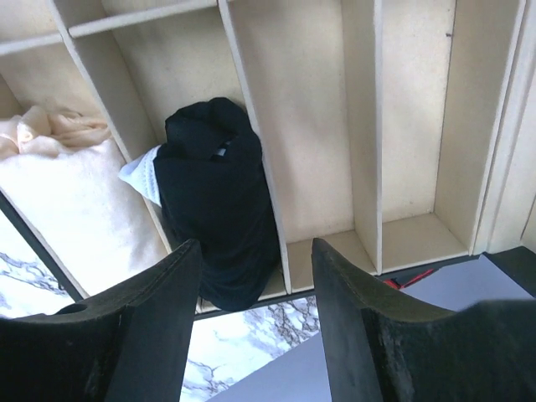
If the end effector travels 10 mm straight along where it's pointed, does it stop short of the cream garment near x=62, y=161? yes
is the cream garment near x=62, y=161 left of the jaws yes
